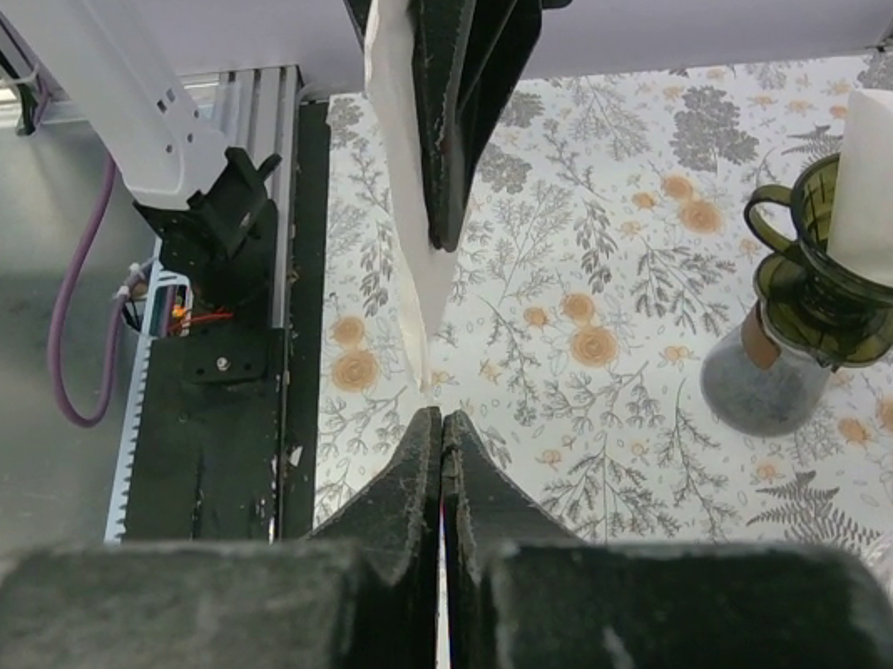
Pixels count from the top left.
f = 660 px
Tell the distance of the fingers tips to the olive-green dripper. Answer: 348 millimetres
